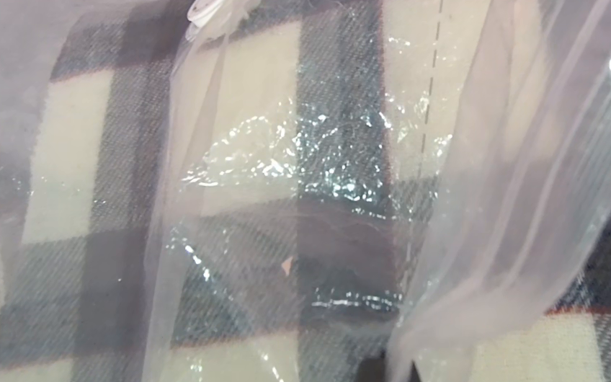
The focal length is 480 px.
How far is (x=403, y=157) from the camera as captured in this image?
20.2 cm

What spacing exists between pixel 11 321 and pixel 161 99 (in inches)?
5.56

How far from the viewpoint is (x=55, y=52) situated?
352mm

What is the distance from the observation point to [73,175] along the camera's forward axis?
12.66 inches

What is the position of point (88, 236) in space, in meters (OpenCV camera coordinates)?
(-0.119, 0.020, 0.307)

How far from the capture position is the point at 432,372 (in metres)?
0.186

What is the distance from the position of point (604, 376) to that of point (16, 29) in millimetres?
411

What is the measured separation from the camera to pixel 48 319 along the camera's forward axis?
1.009 ft

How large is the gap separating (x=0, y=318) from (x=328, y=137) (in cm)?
22.2

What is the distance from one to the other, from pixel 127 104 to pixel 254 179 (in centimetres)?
11.7

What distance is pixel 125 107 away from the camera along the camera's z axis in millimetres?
314

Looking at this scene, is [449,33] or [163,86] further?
[163,86]

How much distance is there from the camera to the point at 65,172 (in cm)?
32.4

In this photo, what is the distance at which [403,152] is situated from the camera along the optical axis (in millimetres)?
202

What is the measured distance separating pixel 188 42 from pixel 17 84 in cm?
14.4

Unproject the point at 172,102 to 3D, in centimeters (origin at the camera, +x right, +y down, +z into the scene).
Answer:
(-7.4, -5.0, 29.1)

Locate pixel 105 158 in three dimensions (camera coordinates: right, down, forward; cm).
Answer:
(-11.5, -2.1, 31.3)

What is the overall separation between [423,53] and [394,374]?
0.148 meters

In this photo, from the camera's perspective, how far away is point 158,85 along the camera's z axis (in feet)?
1.004
